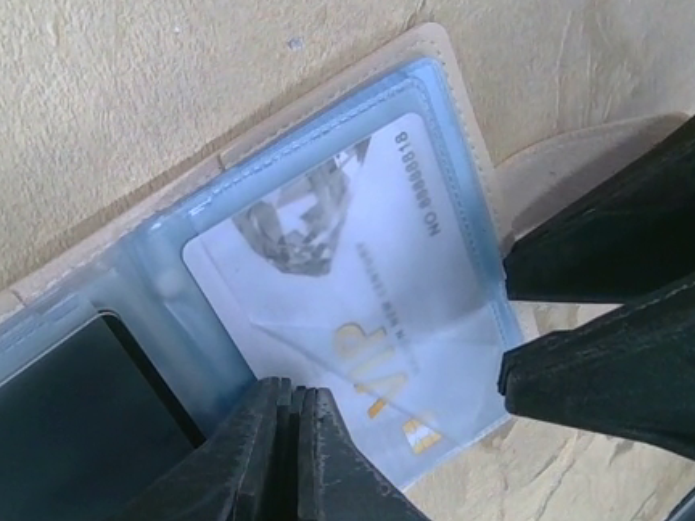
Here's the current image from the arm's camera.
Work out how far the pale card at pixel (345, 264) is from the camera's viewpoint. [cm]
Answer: approximately 15.3 cm
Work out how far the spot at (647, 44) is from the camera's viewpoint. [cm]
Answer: approximately 19.5 cm
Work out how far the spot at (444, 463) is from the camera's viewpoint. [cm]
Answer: approximately 19.3 cm
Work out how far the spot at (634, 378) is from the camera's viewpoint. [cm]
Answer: approximately 12.4 cm
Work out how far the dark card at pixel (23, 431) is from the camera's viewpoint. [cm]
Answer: approximately 12.4 cm
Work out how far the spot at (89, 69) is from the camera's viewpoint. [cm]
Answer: approximately 11.7 cm
